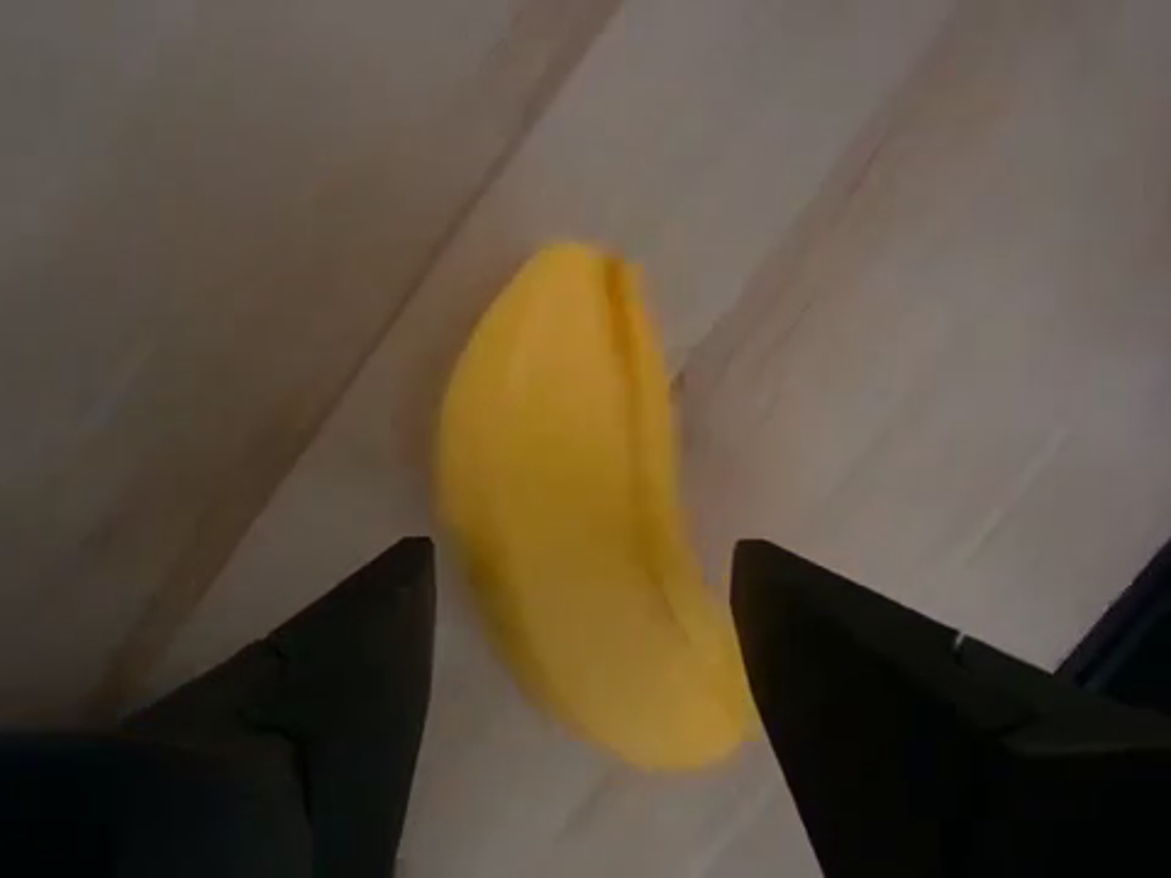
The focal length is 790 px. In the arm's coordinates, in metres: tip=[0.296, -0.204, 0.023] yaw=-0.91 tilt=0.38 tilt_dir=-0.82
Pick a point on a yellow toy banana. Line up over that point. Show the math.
Yellow toy banana: at (579, 549)
Spot straight below the gripper: (583, 582)
Offset right in the picture ≈ -0.001 m
Offset up in the picture ≈ 0.005 m
Picture right, in the arm's axes = (cos(yaw), sin(yaw)) = (cos(-0.91), sin(-0.91)) = (0.614, -0.790)
Picture up, in the arm's axes = (-sin(yaw), cos(yaw)) = (0.790, 0.614)
Move = offset right · picture right + offset up · picture up = -0.001 · (0.614, -0.790) + 0.005 · (0.790, 0.614) = (0.003, 0.004) m
New position = tip + move = (0.296, -0.204) + (0.003, 0.004) = (0.299, -0.200) m
Length of the move = √(0.003² + 0.004²) = 0.005 m
Lined up to begin with (within 0.02 m)? 0.005 < 0.02, so yes
